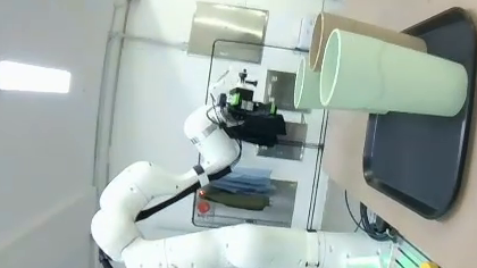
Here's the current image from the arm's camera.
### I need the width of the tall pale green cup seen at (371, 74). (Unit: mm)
Looks like 73 mm.

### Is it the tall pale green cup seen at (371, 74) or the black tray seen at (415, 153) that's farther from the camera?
That's the black tray.

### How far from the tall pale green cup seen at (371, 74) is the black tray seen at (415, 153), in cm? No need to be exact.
Estimated: 19 cm.

